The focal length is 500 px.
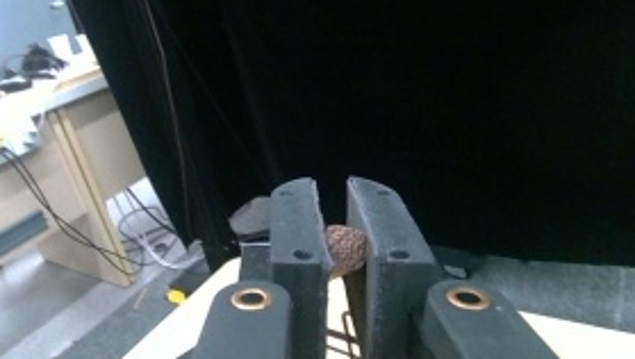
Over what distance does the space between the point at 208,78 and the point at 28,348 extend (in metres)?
1.019

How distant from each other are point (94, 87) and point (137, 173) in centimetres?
34.1

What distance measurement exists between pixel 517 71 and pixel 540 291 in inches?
24.14

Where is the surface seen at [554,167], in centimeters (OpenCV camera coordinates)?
(55.4, -2.8, 120.4)

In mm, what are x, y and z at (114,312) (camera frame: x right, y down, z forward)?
(-674, 443, 1582)

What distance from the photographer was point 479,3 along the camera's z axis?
1099 millimetres

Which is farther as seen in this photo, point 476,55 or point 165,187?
point 165,187

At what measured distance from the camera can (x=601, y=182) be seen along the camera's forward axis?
117.3 centimetres

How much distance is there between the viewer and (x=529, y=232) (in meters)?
1.320

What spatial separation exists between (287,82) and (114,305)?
3.102 feet

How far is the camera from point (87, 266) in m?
1.782

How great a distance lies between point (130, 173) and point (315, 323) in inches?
68.86

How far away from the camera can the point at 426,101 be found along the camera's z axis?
1264 millimetres

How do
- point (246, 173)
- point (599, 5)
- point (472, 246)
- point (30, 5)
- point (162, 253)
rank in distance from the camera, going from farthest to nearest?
point (30, 5) > point (162, 253) > point (246, 173) > point (472, 246) > point (599, 5)

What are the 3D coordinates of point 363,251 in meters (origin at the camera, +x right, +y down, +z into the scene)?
(0.008, 0.013, 0.091)

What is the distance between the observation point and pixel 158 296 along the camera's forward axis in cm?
162.5

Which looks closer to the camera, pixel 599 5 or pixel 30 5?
pixel 599 5

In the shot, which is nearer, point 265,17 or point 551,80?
point 551,80

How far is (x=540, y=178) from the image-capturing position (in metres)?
1.233

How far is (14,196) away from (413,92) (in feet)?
3.744

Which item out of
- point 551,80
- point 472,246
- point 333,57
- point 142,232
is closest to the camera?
point 551,80

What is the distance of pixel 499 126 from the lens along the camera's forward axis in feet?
3.977

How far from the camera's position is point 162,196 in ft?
4.957
